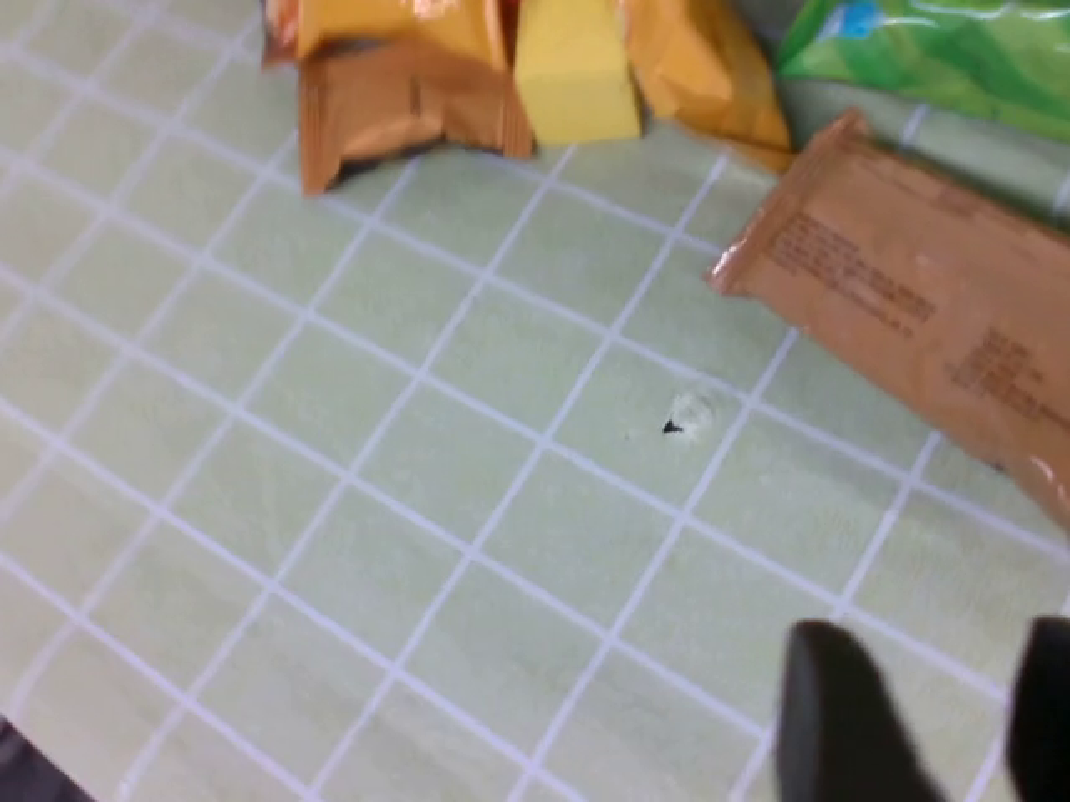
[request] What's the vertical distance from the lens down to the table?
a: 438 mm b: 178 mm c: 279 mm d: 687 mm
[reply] c
